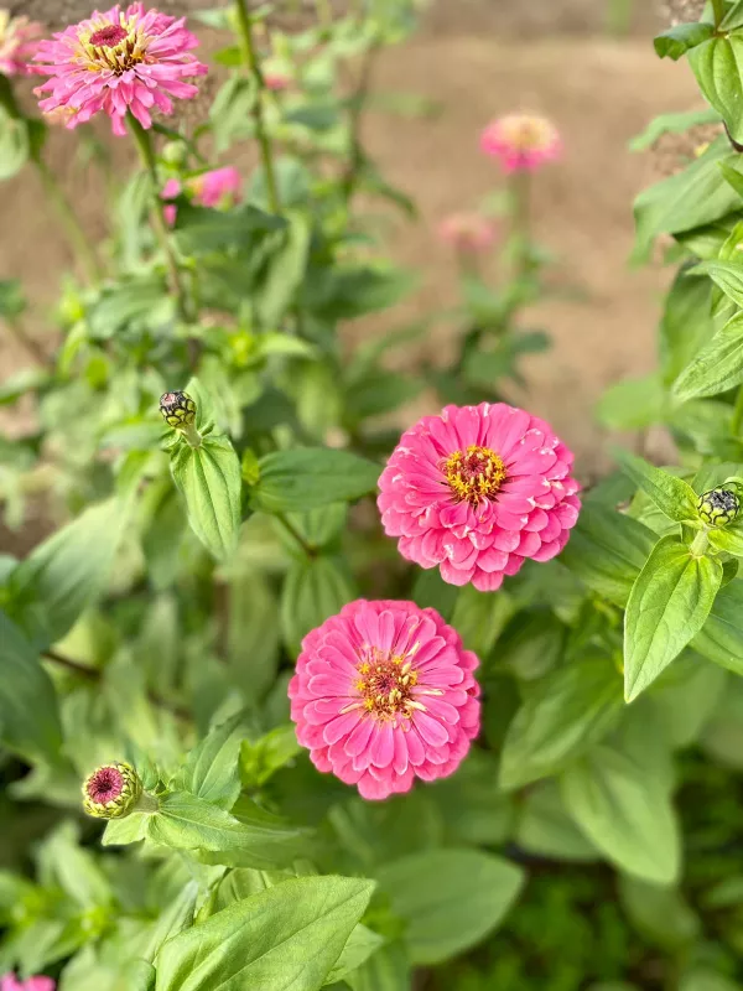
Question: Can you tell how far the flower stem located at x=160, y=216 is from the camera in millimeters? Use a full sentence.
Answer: The flower stem located at x=160, y=216 lies at roughly 553 millimeters from the camera.

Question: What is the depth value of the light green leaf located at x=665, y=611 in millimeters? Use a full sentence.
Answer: From the viewpoint of this photo, the light green leaf located at x=665, y=611 is 441 millimeters away.

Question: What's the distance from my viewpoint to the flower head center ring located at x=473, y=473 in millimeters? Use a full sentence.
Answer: The flower head center ring located at x=473, y=473 is at a depth of 458 millimeters.

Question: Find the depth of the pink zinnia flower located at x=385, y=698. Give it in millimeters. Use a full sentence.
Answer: The picture puts the pink zinnia flower located at x=385, y=698 at a depth of 450 millimeters.

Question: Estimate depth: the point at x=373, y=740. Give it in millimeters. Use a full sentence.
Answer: Looking through the camera, the point at x=373, y=740 is about 447 millimeters away.

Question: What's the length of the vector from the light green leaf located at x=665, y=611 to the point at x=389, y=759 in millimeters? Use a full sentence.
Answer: Between the light green leaf located at x=665, y=611 and the point at x=389, y=759, the distance is 101 millimeters.

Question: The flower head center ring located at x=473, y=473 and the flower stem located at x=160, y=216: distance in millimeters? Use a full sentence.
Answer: The flower head center ring located at x=473, y=473 and the flower stem located at x=160, y=216 sit about 186 millimeters from each other.

